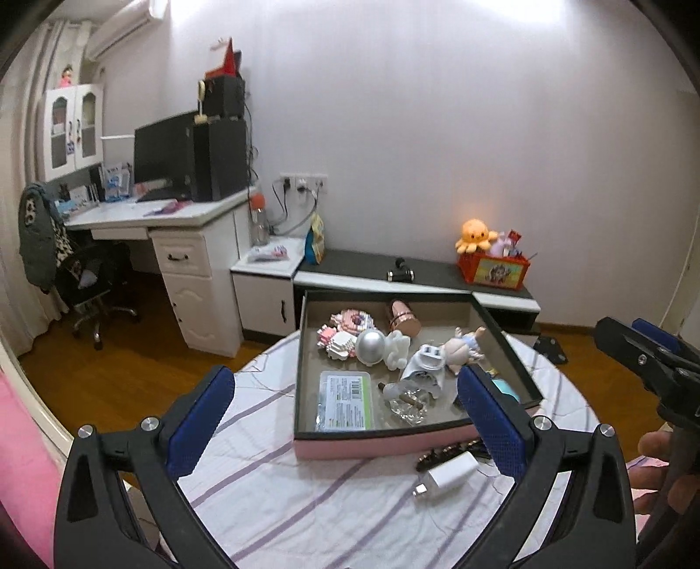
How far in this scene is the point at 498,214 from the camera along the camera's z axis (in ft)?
4.00

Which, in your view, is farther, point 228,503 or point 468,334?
point 468,334

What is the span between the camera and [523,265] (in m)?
1.11

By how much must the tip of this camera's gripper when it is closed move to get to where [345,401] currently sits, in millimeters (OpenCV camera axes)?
(3, 84, 135)

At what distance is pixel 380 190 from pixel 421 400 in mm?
1152

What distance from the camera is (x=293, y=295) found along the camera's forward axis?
1.18 meters

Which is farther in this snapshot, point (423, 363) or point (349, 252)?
point (349, 252)

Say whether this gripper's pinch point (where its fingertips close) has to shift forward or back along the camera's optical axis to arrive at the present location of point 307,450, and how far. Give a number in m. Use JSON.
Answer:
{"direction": "forward", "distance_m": 0.091}

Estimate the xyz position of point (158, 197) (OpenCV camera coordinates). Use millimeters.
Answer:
(-1018, -498, 1167)

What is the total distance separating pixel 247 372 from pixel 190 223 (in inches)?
31.25

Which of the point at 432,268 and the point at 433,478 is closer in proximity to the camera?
the point at 433,478

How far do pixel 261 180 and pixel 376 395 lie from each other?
4.298 ft

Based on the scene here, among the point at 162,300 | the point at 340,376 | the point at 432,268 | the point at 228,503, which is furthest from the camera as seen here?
the point at 162,300

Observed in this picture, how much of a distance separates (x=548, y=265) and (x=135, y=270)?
3034mm

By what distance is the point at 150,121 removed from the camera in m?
1.15

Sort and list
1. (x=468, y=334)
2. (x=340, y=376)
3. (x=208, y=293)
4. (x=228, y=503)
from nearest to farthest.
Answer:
(x=228, y=503) < (x=340, y=376) < (x=468, y=334) < (x=208, y=293)

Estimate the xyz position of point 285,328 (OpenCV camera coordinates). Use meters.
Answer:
(-0.280, 0.193, 1.285)

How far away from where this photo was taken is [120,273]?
125.2 cm

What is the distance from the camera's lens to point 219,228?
3.345 feet

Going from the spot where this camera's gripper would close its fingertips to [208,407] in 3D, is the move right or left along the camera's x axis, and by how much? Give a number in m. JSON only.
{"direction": "left", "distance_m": 0.048}

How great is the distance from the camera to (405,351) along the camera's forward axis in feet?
1.08

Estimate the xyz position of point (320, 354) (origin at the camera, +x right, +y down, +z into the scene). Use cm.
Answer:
(-3.2, 9.2, 36.5)

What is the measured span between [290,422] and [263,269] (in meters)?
0.95

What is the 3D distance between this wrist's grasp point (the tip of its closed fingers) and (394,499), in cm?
18.8

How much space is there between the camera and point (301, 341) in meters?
0.32

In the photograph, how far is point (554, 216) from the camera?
114.8cm

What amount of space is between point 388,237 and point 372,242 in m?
0.09
